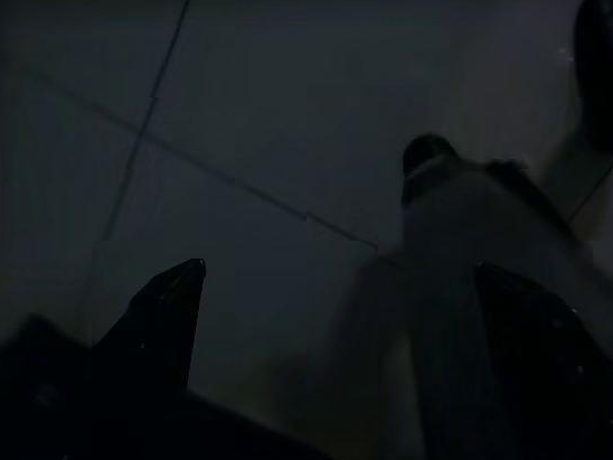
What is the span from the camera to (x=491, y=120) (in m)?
0.537

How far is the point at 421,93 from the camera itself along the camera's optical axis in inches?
21.50

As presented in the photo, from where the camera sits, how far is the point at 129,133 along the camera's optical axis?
2.021ft

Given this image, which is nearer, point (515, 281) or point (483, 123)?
point (515, 281)

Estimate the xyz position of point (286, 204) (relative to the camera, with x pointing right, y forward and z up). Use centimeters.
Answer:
(-2.6, 61.1, 3.5)

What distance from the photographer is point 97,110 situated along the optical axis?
2.025 feet

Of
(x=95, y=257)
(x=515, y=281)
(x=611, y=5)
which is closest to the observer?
(x=515, y=281)

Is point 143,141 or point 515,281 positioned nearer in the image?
point 515,281

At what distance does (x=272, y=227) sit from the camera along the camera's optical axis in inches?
24.42

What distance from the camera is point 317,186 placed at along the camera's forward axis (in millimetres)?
600

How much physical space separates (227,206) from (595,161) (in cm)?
46.8

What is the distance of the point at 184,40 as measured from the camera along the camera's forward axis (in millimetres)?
575

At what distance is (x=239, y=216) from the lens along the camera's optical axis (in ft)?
2.047

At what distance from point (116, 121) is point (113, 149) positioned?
0.039 metres

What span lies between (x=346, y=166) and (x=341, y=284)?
0.168 meters

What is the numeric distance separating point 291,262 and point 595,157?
40.3 cm

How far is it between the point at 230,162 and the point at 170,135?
0.298ft

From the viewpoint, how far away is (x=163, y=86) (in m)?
0.594

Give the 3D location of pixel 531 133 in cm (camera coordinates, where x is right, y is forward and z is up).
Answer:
(27.2, 53.4, 11.6)

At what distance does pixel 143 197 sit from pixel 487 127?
18.41 inches

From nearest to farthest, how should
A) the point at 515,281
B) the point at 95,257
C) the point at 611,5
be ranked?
the point at 515,281 → the point at 611,5 → the point at 95,257

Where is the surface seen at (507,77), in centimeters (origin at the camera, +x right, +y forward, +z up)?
(23.6, 51.9, 17.8)
